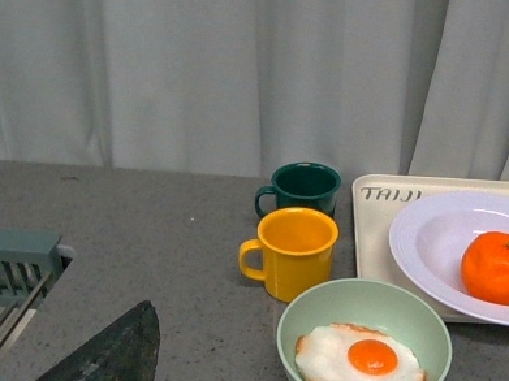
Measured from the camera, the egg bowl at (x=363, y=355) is 42.7 centimetres away.
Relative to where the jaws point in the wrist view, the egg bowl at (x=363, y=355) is 23.9 centimetres down.
